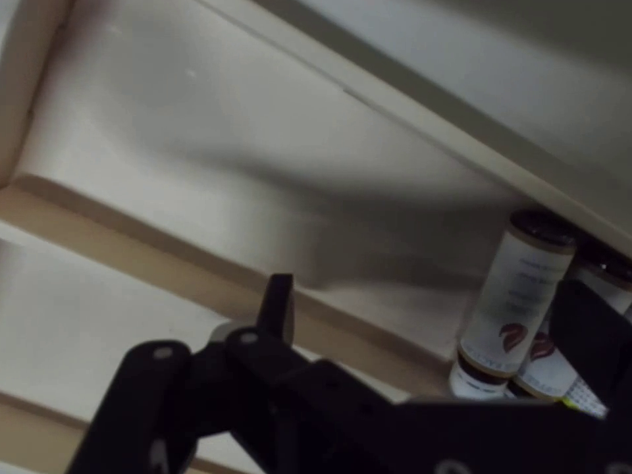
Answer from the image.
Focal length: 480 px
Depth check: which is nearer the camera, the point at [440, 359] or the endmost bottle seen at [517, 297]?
the endmost bottle seen at [517, 297]

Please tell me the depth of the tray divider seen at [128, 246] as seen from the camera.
16.4 centimetres

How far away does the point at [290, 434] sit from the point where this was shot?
9.7 centimetres

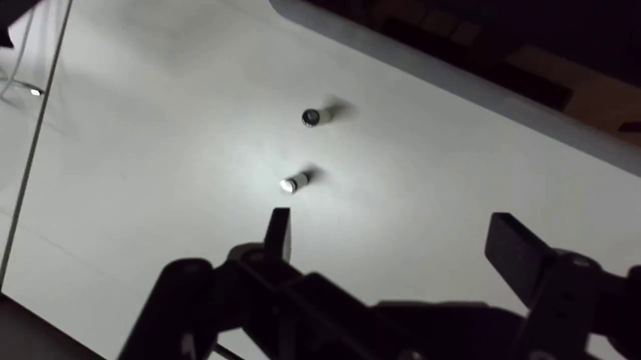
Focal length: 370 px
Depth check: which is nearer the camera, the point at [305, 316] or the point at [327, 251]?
the point at [305, 316]

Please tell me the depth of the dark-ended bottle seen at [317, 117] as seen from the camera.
50.0 centimetres

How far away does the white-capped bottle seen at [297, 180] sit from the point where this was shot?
56.1 centimetres

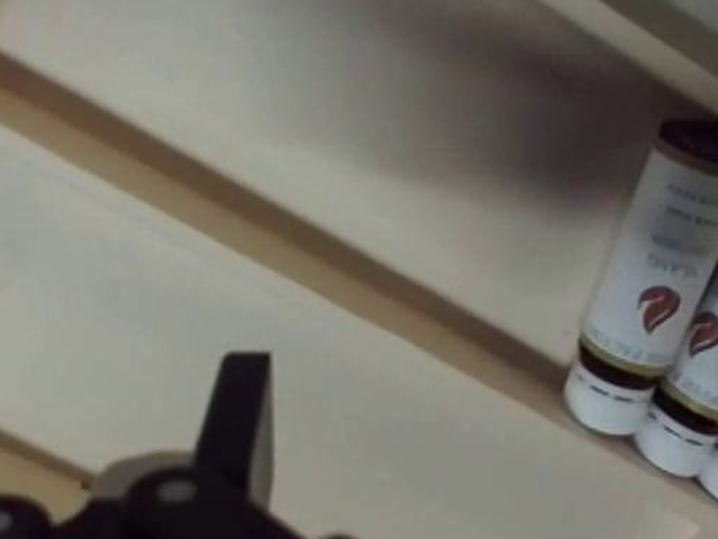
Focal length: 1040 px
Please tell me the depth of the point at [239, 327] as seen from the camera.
26.3 centimetres

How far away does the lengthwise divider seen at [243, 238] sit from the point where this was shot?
24.7 centimetres

